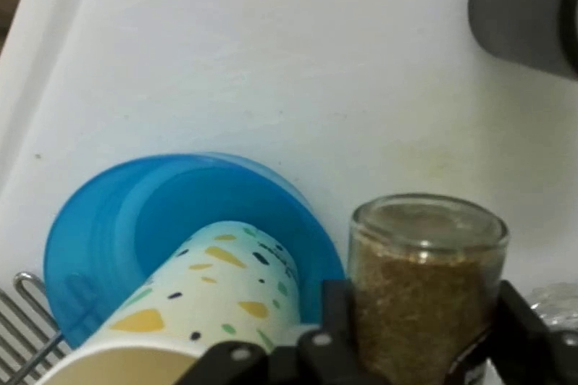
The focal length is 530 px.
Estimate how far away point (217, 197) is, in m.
0.233
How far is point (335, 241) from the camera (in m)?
0.241
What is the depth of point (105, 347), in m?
0.135
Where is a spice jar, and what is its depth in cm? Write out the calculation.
Location: (429, 239)
Opposite edges: (355, 297), (490, 322)
Span in pixels = √((490 - 355)² + (322 - 297)²) = 137 px
Actual span ≈ 3.7 cm
Depth = focal length · actual span / span in pixels = 530 · 3.7 / 137 = 14.3 cm
